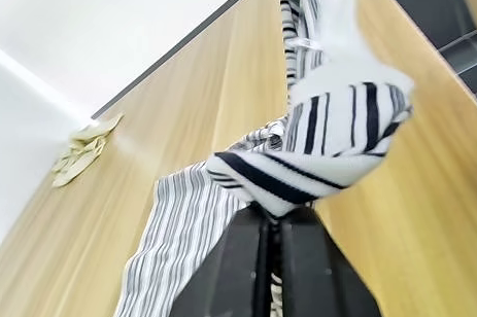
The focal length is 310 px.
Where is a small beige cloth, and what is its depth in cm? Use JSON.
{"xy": [86, 143], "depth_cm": 81.8}
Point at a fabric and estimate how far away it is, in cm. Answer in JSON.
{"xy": [340, 135], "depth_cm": 8.4}
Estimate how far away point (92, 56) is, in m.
0.926
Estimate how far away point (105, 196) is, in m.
0.564
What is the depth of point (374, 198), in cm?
24.7
